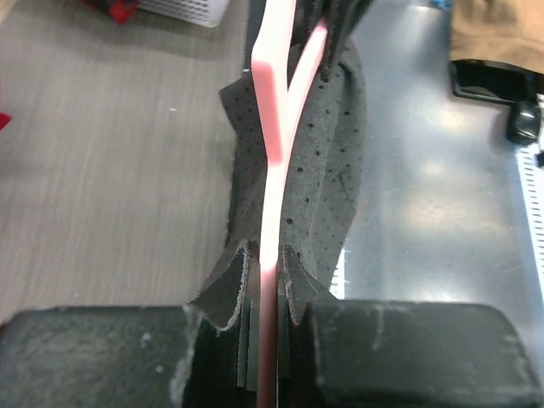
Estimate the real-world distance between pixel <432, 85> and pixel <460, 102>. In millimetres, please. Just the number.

62

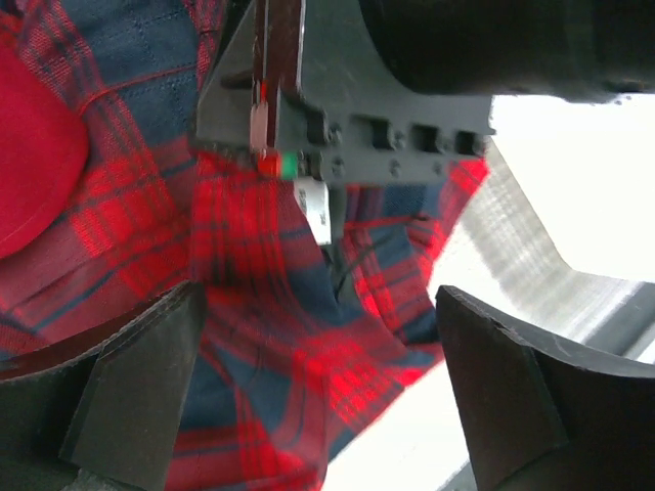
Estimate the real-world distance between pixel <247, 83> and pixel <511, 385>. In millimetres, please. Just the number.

112

